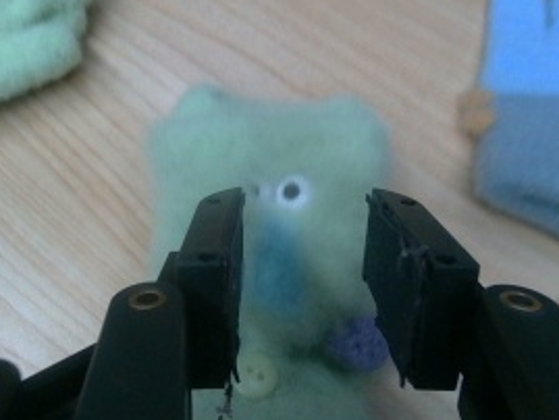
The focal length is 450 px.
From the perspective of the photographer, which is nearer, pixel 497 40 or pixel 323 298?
pixel 323 298

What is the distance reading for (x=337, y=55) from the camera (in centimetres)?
17.0

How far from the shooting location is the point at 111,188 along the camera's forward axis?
0.145 meters

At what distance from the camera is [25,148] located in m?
0.148

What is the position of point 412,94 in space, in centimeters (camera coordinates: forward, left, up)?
(16.4, -4.8, 4.2)

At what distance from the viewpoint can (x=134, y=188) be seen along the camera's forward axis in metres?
0.145

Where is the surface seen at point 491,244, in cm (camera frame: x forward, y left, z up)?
(14.4, -6.6, -1.1)

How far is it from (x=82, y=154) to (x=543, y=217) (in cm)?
14.6

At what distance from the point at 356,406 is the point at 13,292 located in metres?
0.102

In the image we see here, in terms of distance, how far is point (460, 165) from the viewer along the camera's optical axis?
15.4 cm

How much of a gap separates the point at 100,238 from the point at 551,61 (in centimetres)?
16.6

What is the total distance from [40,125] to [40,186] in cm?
2.3

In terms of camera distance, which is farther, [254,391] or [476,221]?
[476,221]

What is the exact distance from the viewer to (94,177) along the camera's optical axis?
14.6 cm

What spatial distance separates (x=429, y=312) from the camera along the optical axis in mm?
68

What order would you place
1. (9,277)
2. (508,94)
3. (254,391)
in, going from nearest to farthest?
(254,391) < (9,277) < (508,94)

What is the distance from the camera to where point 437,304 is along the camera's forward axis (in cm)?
6.8

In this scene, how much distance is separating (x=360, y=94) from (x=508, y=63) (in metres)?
0.054

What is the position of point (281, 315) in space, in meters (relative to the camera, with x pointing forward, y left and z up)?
(0.098, 0.000, -0.023)

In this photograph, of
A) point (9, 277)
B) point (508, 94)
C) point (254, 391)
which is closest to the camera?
point (254, 391)

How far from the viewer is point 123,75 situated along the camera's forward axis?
16.2 cm

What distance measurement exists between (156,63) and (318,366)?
0.123 m

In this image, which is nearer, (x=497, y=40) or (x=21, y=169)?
(x=21, y=169)
